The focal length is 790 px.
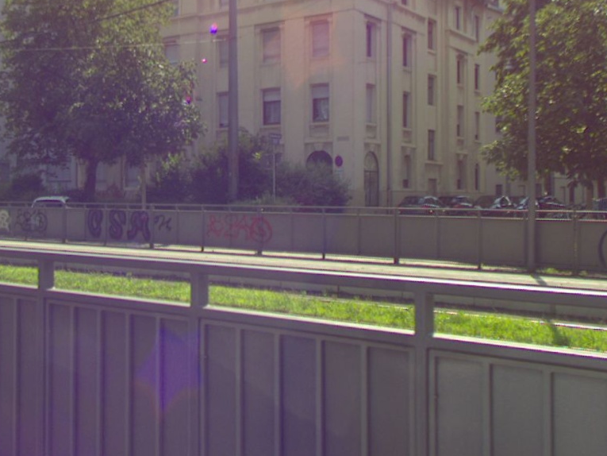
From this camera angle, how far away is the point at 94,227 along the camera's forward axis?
1818 centimetres

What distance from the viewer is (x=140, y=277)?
14.2 metres

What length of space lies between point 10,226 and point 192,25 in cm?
3041

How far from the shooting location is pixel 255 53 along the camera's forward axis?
151ft

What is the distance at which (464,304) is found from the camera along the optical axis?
11391 mm

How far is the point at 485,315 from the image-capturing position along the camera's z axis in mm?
10047

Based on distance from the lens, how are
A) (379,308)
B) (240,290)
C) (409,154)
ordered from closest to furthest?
1. (379,308)
2. (240,290)
3. (409,154)

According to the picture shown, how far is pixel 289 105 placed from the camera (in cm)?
4493

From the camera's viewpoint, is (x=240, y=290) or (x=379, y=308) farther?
(x=240, y=290)

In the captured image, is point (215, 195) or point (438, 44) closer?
point (215, 195)

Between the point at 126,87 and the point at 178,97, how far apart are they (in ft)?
6.95

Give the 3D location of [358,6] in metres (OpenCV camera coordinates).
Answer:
(2.87, -11.58, 43.37)

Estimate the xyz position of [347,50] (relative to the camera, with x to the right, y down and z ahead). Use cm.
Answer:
(231, -924, 4307)

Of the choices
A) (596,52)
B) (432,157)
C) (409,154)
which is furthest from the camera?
(432,157)

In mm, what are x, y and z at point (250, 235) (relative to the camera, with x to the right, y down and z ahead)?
(-1086, 151, 16017)

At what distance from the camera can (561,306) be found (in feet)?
35.5

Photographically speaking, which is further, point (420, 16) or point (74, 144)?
point (420, 16)

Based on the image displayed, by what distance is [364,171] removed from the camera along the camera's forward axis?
44384 millimetres

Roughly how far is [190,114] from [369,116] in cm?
1745

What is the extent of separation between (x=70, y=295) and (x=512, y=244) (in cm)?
706

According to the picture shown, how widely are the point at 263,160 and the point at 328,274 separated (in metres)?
19.0

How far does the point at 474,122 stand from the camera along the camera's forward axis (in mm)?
59988

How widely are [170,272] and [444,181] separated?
42290 mm
